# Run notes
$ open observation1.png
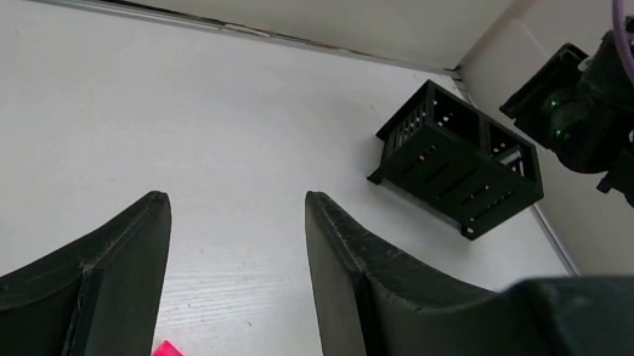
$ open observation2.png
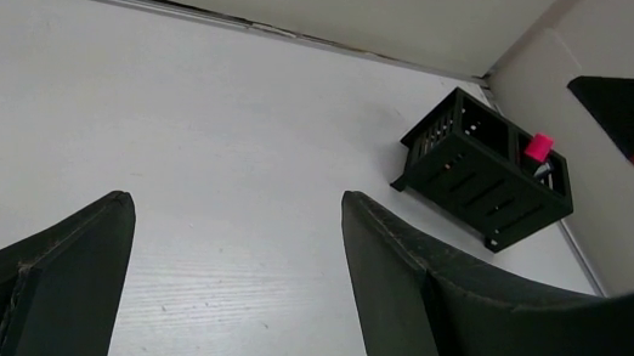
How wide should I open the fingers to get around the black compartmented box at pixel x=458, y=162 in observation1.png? about 5.7 inches
